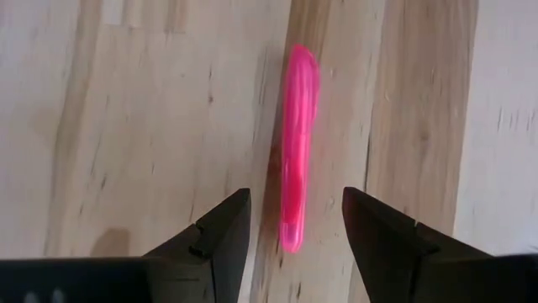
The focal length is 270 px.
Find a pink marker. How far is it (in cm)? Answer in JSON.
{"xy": [301, 88], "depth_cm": 12.0}
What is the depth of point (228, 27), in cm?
12.7
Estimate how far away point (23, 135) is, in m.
0.123
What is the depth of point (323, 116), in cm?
12.5
